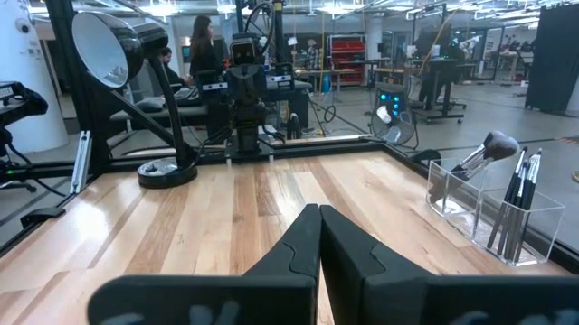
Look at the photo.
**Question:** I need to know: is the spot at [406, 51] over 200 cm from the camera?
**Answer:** Yep

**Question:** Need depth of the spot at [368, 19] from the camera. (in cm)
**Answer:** 428.7 cm

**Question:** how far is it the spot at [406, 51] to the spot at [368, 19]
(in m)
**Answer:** 0.747 m

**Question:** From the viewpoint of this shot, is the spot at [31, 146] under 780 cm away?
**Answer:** Yep

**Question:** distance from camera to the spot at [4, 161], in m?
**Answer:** 0.694 m

